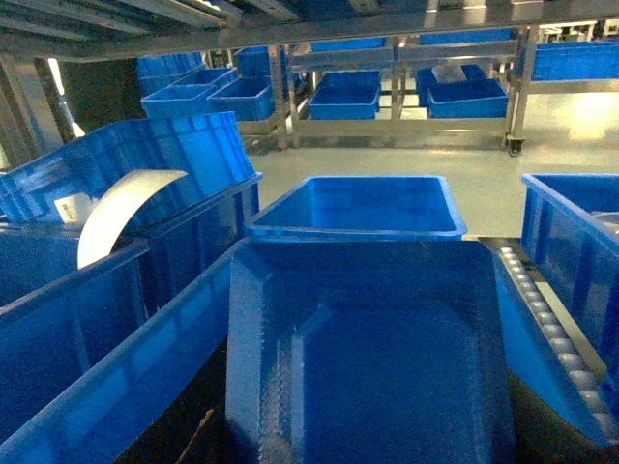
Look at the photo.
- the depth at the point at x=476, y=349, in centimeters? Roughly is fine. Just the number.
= 6
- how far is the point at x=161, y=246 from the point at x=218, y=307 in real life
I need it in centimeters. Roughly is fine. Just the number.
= 21
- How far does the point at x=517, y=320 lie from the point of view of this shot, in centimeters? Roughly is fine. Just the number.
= 33
